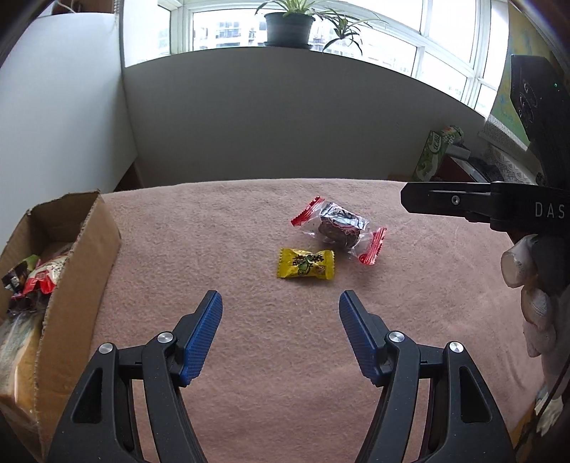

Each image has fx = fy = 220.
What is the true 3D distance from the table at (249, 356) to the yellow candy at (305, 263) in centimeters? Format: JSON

{"answer_cm": 9.0}

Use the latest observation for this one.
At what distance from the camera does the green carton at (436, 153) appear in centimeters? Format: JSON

{"answer_cm": 67.6}

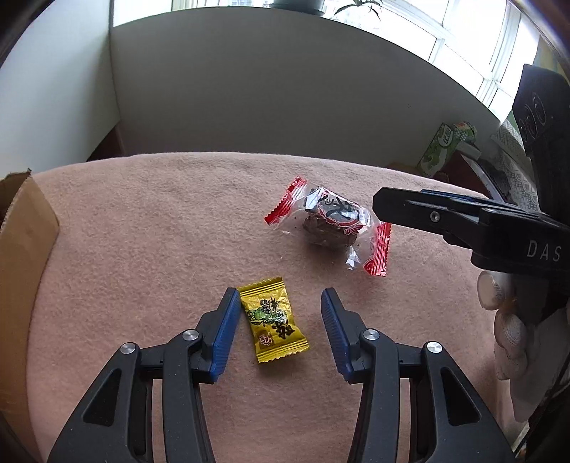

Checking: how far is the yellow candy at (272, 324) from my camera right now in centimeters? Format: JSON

{"answer_cm": 10.8}

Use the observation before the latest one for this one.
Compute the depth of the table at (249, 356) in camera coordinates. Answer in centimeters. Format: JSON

{"answer_cm": 13.8}

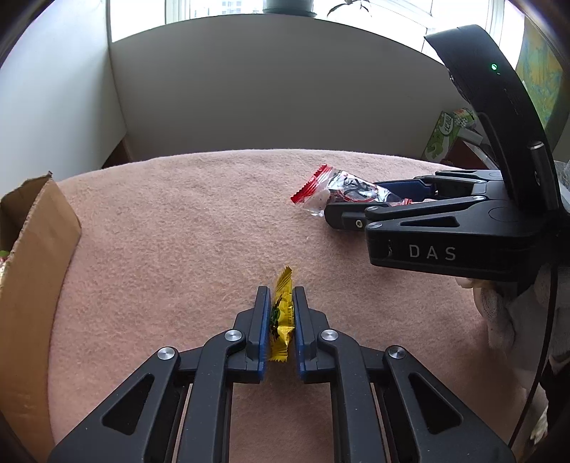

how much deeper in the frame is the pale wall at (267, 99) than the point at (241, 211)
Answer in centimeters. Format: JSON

{"answer_cm": 37.3}

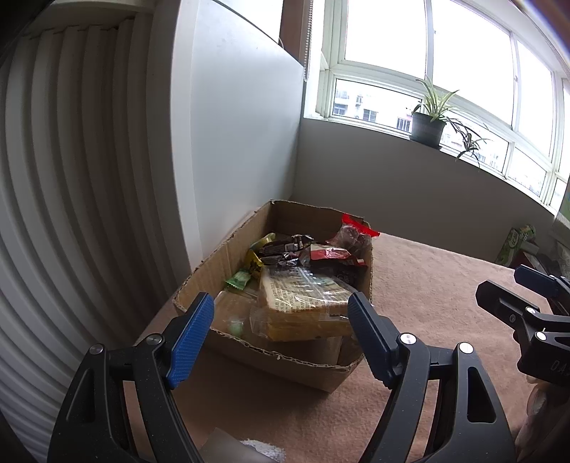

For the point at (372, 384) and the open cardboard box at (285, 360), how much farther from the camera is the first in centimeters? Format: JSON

{"answer_cm": 3.3}

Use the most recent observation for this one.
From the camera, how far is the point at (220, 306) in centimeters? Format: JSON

{"answer_cm": 24.1}

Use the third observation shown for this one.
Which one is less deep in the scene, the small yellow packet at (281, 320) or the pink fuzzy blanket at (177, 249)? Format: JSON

{"answer": "small yellow packet"}

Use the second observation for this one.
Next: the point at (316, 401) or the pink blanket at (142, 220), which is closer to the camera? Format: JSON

{"answer": "point at (316, 401)"}

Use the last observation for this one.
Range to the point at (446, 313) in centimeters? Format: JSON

{"answer_cm": 24.7}

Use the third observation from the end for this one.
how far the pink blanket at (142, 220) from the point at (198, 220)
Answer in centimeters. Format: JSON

{"answer_cm": 4.7}

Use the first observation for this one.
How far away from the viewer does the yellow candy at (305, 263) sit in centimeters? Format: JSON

{"answer_cm": 18.7}

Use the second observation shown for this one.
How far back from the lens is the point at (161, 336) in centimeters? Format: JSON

{"answer_cm": 10.3}

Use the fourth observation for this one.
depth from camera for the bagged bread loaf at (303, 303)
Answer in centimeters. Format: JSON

{"answer_cm": 16.5}

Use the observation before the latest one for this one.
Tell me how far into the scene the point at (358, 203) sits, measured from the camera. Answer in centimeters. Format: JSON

{"answer_cm": 13.1}

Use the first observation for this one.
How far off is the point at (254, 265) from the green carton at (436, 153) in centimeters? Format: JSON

{"answer_cm": 89.1}

